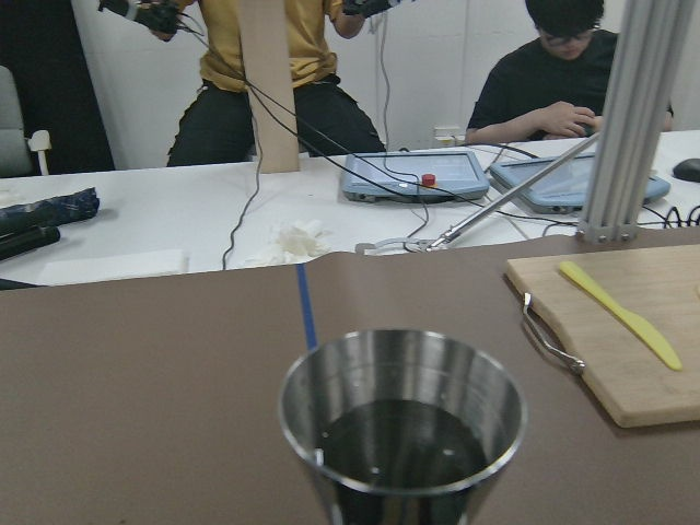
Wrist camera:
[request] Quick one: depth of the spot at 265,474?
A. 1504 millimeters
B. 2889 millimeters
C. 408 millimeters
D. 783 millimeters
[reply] C. 408 millimeters
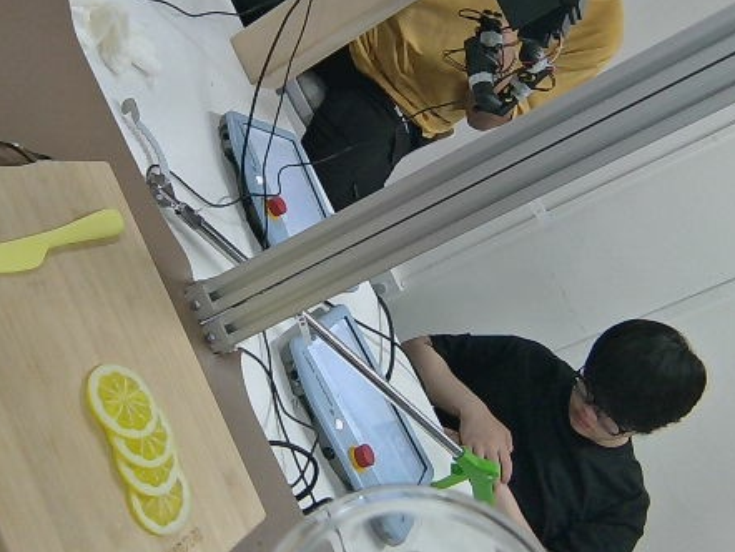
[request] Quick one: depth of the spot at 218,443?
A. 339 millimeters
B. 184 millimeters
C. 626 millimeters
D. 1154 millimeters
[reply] C. 626 millimeters
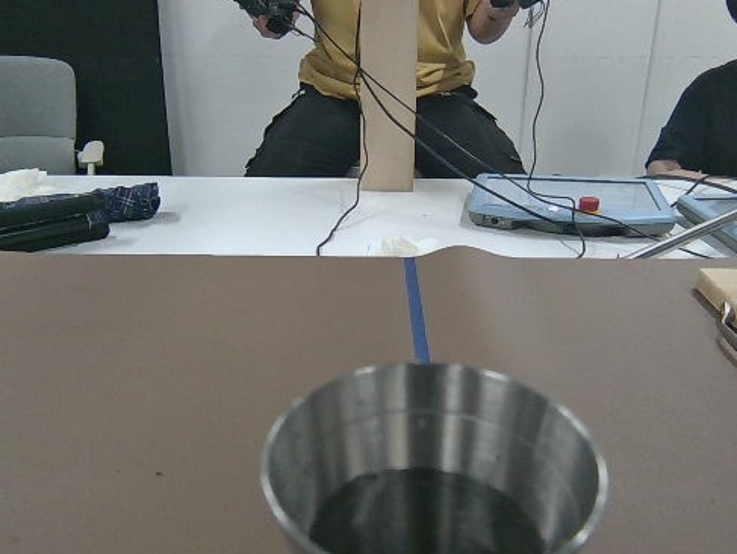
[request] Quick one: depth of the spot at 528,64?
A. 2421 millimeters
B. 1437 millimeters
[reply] A. 2421 millimeters
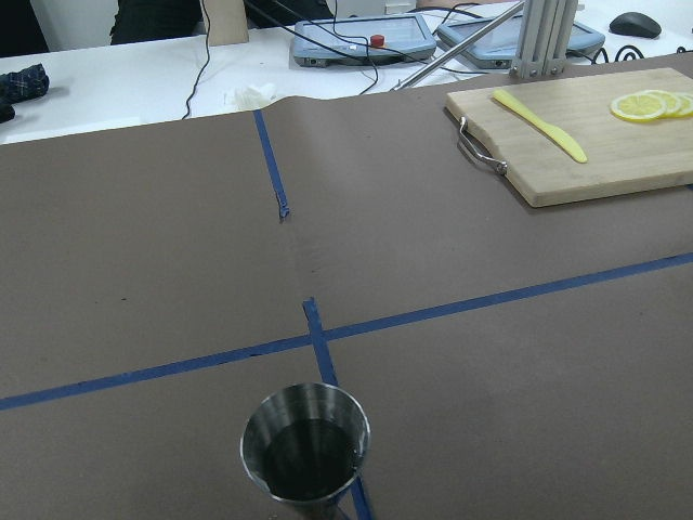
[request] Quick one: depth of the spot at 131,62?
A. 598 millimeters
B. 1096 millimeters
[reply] B. 1096 millimeters
